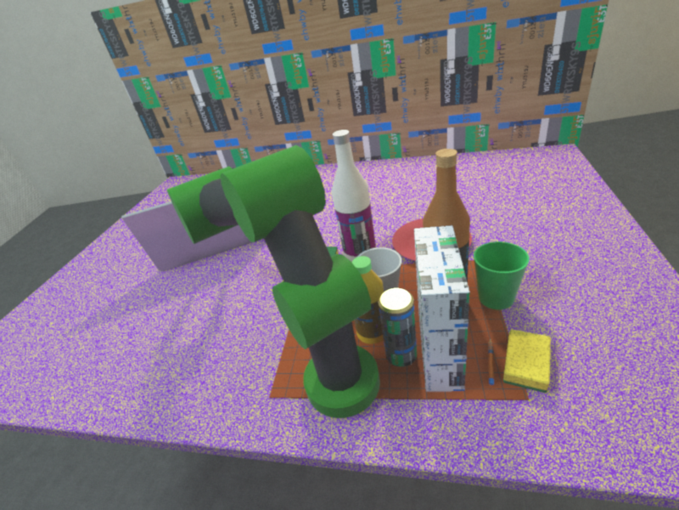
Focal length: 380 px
the box @ x=441, y=308 camera depth - 48.0 cm
the sponge @ x=528, y=360 camera depth - 57.4 cm
the cup @ x=498, y=283 camera depth - 64.9 cm
the can @ x=398, y=326 camera depth - 57.0 cm
pixel x=102, y=498 camera depth - 147.6 cm
pixel x=364, y=342 camera depth - 68.6 cm
closer to camera (pixel x=306, y=485 vs pixel x=559, y=131) - pixel x=559, y=131
